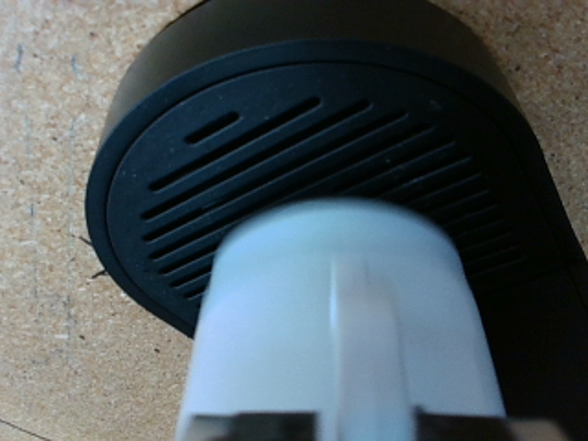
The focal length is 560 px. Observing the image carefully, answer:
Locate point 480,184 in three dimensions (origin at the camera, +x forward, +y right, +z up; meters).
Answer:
(0.138, 0.043, 0.009)

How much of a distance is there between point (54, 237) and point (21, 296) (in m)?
0.040

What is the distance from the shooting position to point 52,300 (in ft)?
0.707

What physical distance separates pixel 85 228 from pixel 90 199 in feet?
0.183

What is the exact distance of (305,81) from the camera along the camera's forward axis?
4.53 inches

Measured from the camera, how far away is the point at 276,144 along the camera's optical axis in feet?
0.416

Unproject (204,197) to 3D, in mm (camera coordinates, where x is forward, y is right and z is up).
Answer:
(138, -24, 5)

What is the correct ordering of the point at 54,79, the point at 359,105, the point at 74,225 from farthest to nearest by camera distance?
the point at 74,225 > the point at 54,79 > the point at 359,105

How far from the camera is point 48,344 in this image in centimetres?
23.8

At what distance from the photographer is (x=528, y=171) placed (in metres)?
0.136

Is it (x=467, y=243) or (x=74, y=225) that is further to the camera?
(x=74, y=225)

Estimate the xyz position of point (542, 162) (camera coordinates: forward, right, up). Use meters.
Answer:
(0.134, 0.057, 0.013)

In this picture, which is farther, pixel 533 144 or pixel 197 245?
pixel 197 245

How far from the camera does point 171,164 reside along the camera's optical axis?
0.425 ft

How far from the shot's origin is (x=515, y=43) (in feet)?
0.472

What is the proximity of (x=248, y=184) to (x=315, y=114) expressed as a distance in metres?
0.025

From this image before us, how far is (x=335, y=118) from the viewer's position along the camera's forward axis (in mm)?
122

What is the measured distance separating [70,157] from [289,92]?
8.1 centimetres

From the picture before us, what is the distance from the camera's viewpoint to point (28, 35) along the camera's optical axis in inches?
5.39

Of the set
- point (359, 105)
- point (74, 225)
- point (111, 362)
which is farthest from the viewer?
point (111, 362)

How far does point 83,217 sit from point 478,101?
5.05 inches
